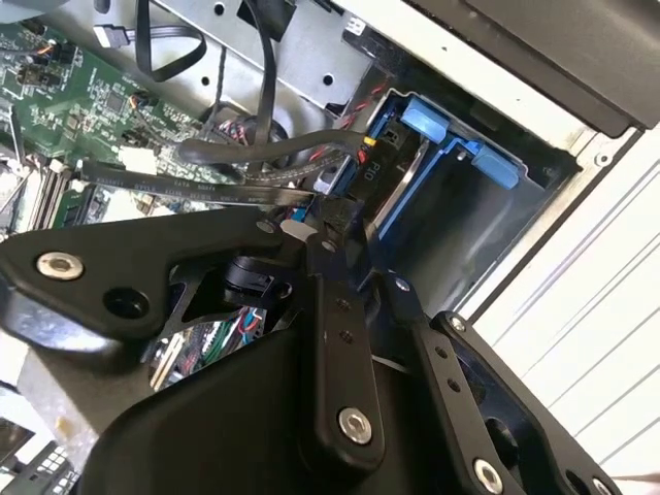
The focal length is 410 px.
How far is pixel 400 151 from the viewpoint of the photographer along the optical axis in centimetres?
14.9

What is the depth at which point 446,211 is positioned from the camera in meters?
0.246

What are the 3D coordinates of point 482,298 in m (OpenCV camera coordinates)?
(0.058, 0.019, 0.153)

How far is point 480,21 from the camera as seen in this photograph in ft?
0.389

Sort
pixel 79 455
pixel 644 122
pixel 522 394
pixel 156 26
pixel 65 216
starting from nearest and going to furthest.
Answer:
1. pixel 79 455
2. pixel 522 394
3. pixel 644 122
4. pixel 156 26
5. pixel 65 216

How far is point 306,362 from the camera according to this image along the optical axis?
7.8cm

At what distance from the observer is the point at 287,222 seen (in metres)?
0.127

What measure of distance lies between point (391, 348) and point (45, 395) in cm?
7.1

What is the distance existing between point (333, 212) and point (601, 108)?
0.290 ft

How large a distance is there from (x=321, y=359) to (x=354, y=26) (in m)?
0.129

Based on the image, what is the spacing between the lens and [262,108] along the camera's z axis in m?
0.203

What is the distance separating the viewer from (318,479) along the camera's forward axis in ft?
0.202

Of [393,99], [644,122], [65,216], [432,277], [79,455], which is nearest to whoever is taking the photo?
[79,455]

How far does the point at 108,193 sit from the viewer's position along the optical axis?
32.1 cm

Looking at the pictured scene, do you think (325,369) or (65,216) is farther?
(65,216)

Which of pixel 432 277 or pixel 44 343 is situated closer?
pixel 44 343

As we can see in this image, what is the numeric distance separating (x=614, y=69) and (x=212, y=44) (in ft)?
0.817

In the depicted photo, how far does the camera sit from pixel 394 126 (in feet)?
0.494

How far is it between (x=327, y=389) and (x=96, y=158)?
315 mm

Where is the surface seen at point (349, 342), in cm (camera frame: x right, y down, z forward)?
(0.4, 2.0, 8.3)

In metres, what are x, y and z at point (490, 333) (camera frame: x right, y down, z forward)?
(0.138, 0.074, 0.348)

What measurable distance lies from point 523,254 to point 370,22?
0.093m

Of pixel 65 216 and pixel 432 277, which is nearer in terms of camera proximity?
pixel 432 277
